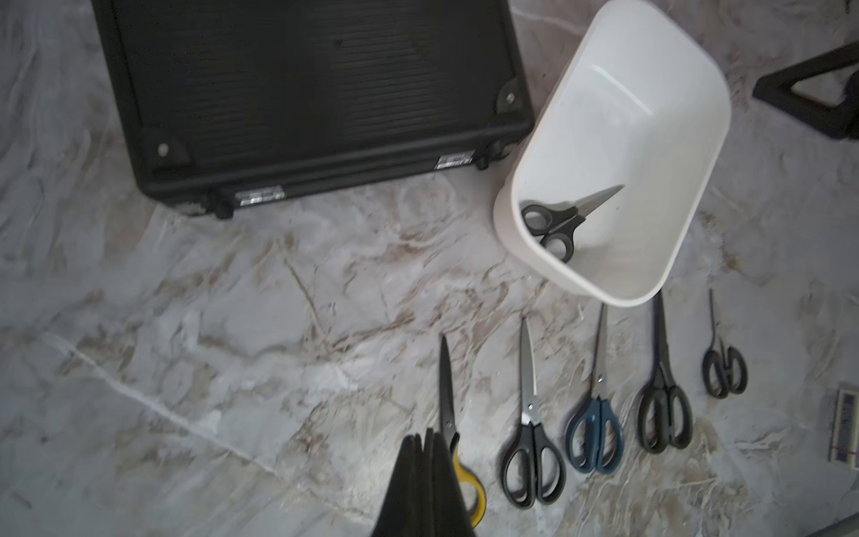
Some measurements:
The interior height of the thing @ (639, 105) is 6.6 cm.
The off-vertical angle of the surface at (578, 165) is 88°.
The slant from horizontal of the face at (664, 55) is 85°.
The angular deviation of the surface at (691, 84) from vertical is 5°.
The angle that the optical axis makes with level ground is 77°.
